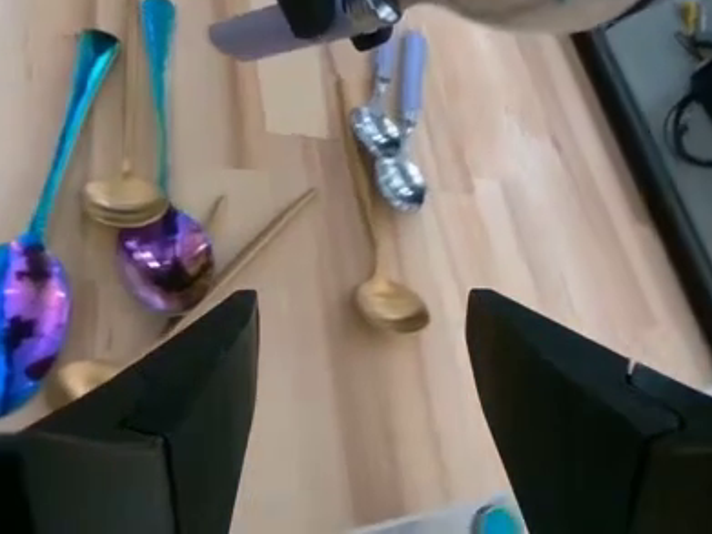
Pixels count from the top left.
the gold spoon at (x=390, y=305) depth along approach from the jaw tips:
17 centimeters.
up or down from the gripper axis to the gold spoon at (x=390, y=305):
Down.
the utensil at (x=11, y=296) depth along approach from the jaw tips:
11 centimeters.
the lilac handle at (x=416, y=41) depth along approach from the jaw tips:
34 centimeters.
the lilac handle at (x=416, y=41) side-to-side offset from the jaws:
Right 6 centimeters.
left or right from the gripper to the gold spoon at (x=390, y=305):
Right.
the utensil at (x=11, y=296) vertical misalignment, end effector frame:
Down 6 centimeters.
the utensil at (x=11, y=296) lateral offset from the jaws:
Left 13 centimeters.
